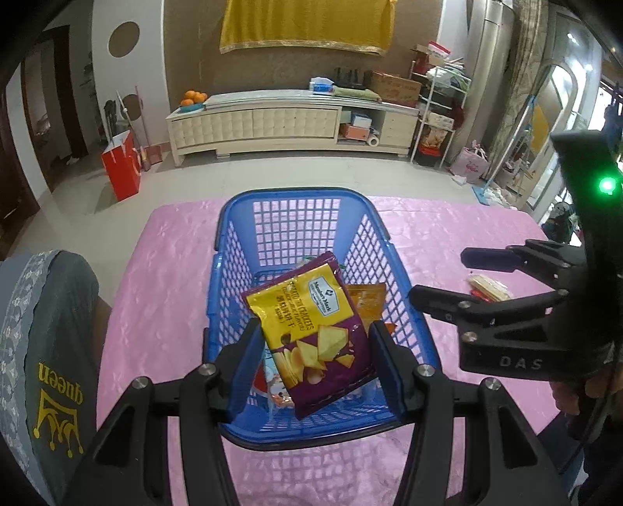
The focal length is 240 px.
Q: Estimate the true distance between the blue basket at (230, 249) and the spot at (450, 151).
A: Around 197.6 centimeters
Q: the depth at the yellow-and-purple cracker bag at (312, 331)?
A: Around 11.1 centimeters
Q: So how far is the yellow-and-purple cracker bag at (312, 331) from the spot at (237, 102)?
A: Around 150.3 centimeters
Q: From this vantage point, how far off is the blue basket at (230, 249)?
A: Around 24.6 centimeters
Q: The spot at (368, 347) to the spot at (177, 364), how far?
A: Around 26.1 centimeters
